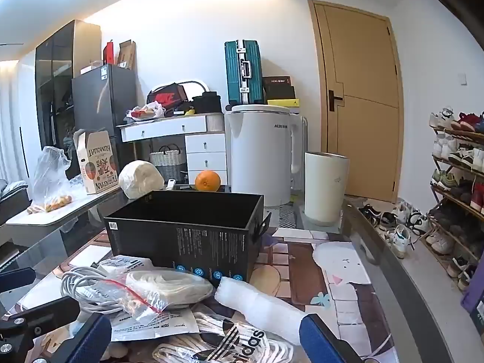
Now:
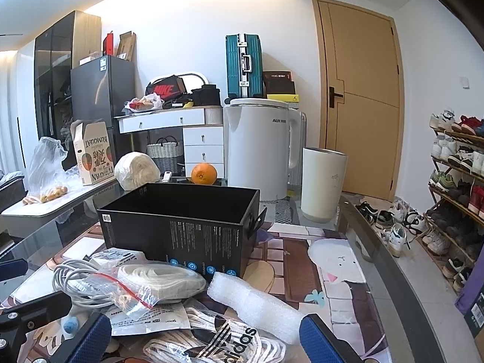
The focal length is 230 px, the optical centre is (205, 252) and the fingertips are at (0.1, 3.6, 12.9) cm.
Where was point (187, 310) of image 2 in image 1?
[196, 315]
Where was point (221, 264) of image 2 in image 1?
[228, 269]
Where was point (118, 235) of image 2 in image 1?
[124, 243]
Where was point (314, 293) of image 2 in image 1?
[320, 295]
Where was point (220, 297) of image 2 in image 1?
[227, 301]
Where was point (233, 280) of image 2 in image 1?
[239, 284]
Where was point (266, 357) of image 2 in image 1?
[274, 359]
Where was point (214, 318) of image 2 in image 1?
[222, 321]
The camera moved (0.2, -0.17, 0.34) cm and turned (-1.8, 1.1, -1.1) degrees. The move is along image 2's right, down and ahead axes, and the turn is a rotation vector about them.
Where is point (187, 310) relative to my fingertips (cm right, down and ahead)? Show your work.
In image 1: (196, 315)
Lens distortion: small
Corrected for the turn = (196, 315) rotated by (1.8, -1.1, 1.1) degrees = (191, 307)
Disparity in x = 191 - 187 = 4 px, too small to triangulate
Depth ≈ 19.1 cm
Right of the camera = (x - centre x) × depth / focal length = (187 - 205) × 19.1 / 230 = -1.5 cm
Down from the camera = (y - centre y) × depth / focal length = (310 - 252) × 19.1 / 230 = 4.8 cm
Offset = (right, down, depth) - fingertips = (-1.5, 4.8, 19.1) - (0.1, 3.6, 12.9) = (-1.6, 1.2, 6.2) cm
Is that point where the fingertips would close? no
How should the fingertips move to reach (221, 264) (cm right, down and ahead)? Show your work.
In image 1: (228, 269)
Lens distortion: small
Corrected for the turn = (228, 269) rotated by (1.8, -1.1, 1.1) degrees = (223, 262)
Disparity in x = 223 - 221 = 2 px, too small to triangulate
Depth ≈ 22.9 cm
Right of the camera = (x - centre x) × depth / focal length = (221 - 205) × 22.9 / 230 = 1.6 cm
Down from the camera = (y - centre y) × depth / focal length = (264 - 252) × 22.9 / 230 = 1.2 cm
Offset = (right, down, depth) - fingertips = (1.6, 1.2, 22.9) - (0.1, 3.6, 12.9) = (1.5, -2.4, 10.0) cm
Is that point where the fingertips would close? no
